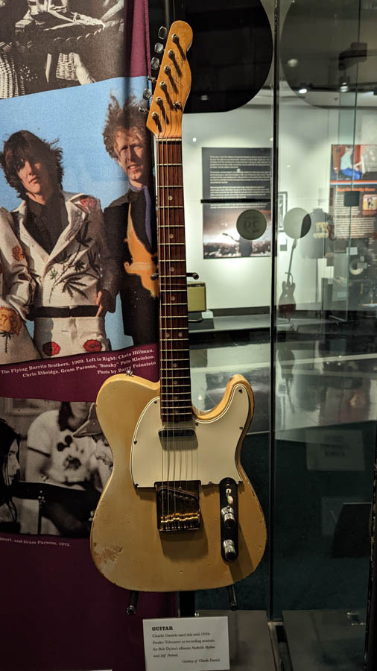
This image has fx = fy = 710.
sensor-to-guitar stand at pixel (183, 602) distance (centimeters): 131
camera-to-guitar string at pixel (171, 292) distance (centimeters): 121
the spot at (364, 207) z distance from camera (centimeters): 139
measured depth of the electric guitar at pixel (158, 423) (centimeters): 121
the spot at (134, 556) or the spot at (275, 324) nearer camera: spot at (134, 556)
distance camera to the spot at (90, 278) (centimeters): 144
